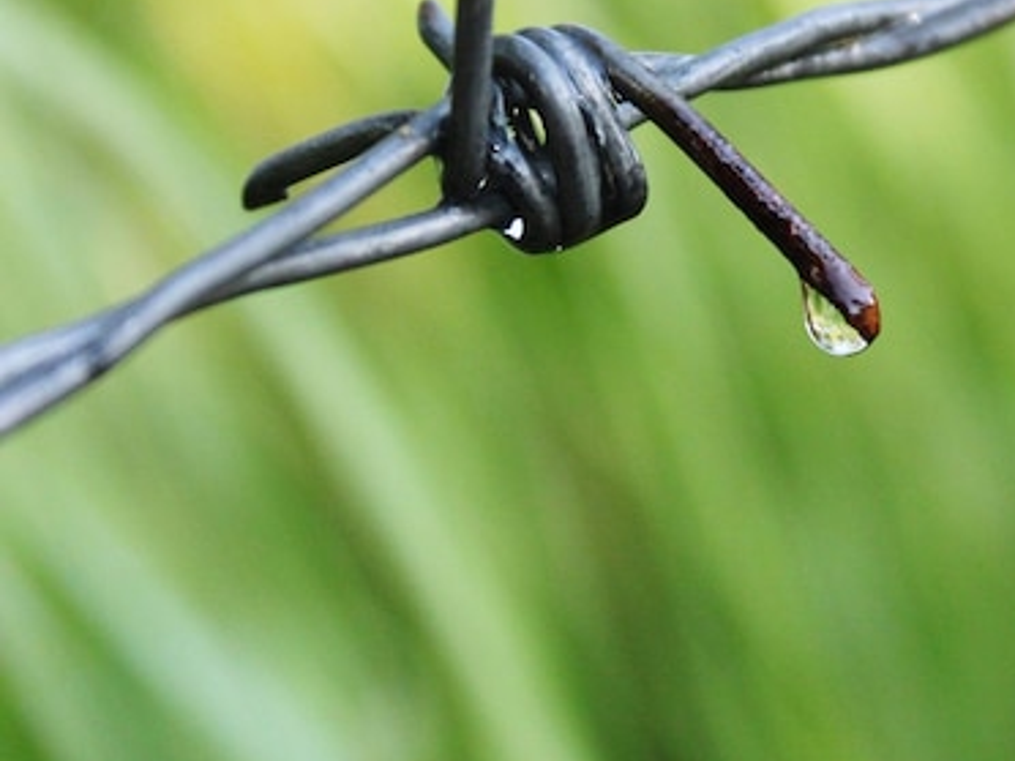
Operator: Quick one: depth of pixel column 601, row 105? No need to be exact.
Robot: Roughly 14 cm from the viewpoint.
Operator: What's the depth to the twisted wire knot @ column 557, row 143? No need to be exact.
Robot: Around 14 cm.
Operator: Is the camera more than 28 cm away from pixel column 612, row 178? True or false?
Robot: False
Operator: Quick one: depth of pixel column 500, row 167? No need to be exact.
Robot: It's roughly 14 cm from the lens.
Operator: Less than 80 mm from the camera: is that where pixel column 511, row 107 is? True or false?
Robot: False
